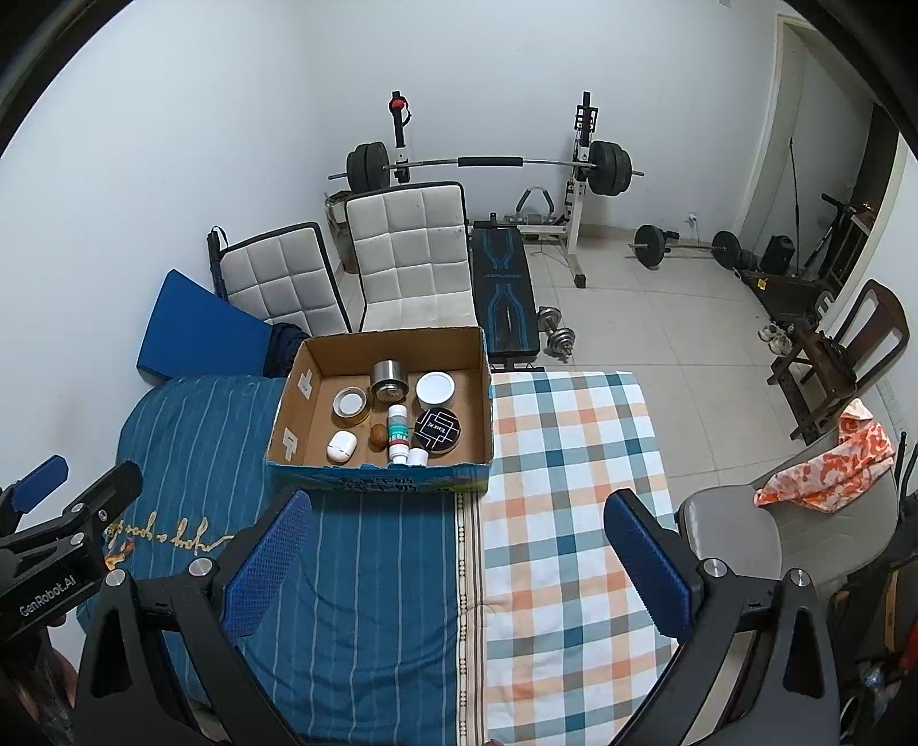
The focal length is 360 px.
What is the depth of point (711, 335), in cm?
162.4
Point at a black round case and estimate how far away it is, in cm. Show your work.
Location: (438, 428)
Endpoints: (437, 408), (437, 456)
Apparent size = 456 − 408 = 48 px
Physical size ≈ 7.8 cm
Depth = focal length × physical size / apparent size = 360 × 7.8 / 48 = 58.5 cm
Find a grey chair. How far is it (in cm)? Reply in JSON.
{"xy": [739, 527], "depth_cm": 65.2}
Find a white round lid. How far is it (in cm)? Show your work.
Location: (435, 389)
Endpoints: (416, 395), (454, 381)
Apparent size = √((454 − 416)² + (395 − 381)²) = 40 px
Physical size ≈ 6.8 cm
Depth = focal length × physical size / apparent size = 360 × 6.8 / 40 = 61.2 cm
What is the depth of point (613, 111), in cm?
141.4
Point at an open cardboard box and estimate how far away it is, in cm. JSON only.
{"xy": [286, 419], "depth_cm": 53.0}
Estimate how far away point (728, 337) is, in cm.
161.3
